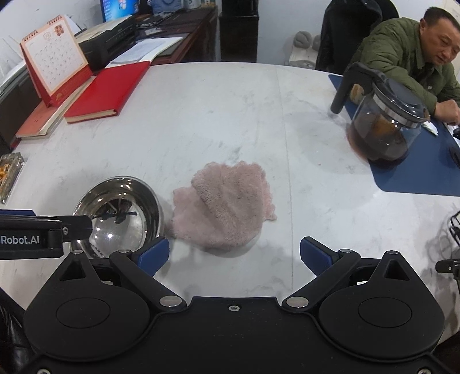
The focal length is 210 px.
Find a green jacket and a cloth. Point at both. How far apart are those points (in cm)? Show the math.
Green jacket: at (392, 49), depth ≈ 42.8 cm
Cloth: at (224, 209), depth ≈ 23.2 cm
Difference in the image plane ≈ 69.9 cm
Depth difference = 42.8 - 23.2 = 19.6 cm
Total distance = sqrt(difference in the image plane^2 + depth difference^2) = sqrt(69.9^2 + 19.6^2) = 72.6 cm
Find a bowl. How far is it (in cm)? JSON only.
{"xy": [123, 209], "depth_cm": 22.7}
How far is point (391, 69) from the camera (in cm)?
41.7
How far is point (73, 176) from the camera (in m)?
0.321
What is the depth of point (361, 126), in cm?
30.6
